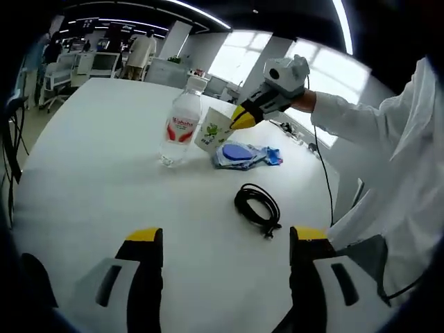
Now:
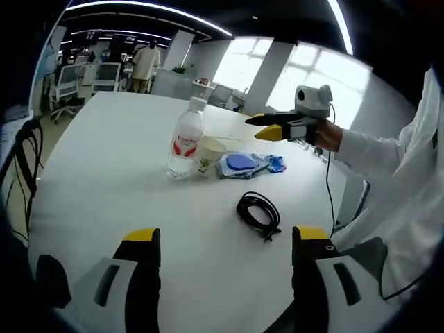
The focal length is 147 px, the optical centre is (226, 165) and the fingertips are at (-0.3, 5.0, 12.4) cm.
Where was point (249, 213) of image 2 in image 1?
[248, 206]
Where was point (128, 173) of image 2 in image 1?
[117, 161]
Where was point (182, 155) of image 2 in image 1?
[177, 141]
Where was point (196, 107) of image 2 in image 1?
[194, 86]
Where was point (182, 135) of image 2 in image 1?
[178, 117]
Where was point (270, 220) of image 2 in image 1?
[270, 215]
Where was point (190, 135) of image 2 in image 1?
[186, 118]
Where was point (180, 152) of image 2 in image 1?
[174, 137]
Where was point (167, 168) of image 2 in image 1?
[160, 155]
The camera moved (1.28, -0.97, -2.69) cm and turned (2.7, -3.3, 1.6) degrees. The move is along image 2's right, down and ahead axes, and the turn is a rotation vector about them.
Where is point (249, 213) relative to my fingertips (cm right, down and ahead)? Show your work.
Match in image 1: (248, 206)
Lens distortion: small
Corrected for the turn = (248, 206) rotated by (-2.7, 3.3, -1.6) degrees = (258, 213)
Shift in x = 258 - 249 = 9 px, too small to triangulate
Estimated depth ≈ 28.9 cm
Right of the camera ≈ 4.6 cm
Down from the camera ≈ 10.0 cm
From the fingertips = (right, down, depth) - fingertips = (4.6, 10.0, 28.9) - (-0.3, 5.0, 12.4) = (4.9, 5.0, 16.5) cm
Between the fingers? no
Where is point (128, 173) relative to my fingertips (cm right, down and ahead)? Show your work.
Match in image 1: (117, 161)
Lens distortion: too large to triangulate
Estimated depth ≈ 26.1 cm
Right of the camera ≈ -20.8 cm
Down from the camera ≈ 1.6 cm
From the fingertips = (right, down, depth) - fingertips = (-20.8, 1.6, 26.1) - (-0.3, 5.0, 12.4) = (-20.5, -3.4, 13.7) cm
Between the fingers? no
